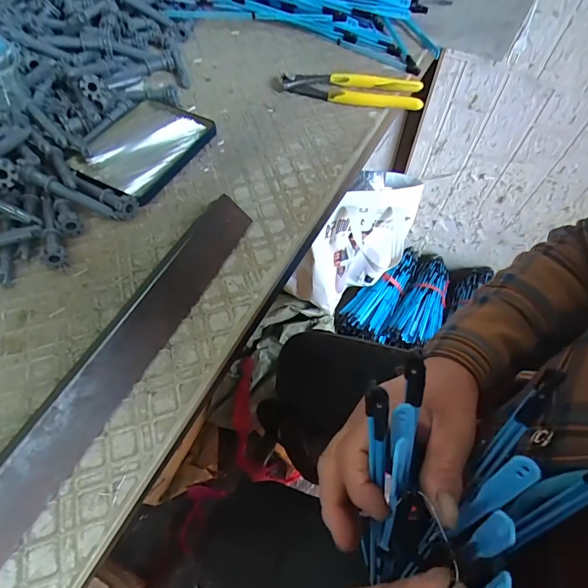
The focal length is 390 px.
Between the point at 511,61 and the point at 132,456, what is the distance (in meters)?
0.755

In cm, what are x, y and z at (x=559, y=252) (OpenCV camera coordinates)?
(21.4, -3.3, 30.8)

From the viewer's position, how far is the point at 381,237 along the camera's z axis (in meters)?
0.851

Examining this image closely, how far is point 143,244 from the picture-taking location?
13.67 inches

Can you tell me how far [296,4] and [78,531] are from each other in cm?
61.5

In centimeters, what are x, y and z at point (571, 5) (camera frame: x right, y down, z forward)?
(39.4, -40.9, 54.3)

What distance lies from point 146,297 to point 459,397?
8.94 inches

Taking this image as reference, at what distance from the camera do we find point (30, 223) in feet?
1.101

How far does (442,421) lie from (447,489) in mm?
40

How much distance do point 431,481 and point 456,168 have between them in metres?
0.799

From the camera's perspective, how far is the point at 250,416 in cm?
95.7

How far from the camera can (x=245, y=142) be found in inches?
16.45

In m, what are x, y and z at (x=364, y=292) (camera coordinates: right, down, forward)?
(0.179, -0.004, 0.971)

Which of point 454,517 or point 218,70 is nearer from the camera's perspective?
point 454,517

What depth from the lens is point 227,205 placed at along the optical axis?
343 millimetres

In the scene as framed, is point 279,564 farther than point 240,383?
No

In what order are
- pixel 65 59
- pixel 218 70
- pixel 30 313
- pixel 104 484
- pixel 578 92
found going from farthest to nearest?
pixel 578 92, pixel 218 70, pixel 65 59, pixel 30 313, pixel 104 484

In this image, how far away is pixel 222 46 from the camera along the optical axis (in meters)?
0.512

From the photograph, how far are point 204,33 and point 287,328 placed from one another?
2.040 ft

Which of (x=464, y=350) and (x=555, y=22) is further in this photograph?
(x=555, y=22)

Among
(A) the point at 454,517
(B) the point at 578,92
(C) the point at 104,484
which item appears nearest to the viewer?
(A) the point at 454,517

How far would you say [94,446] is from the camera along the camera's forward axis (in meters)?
0.260

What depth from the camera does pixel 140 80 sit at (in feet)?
1.525
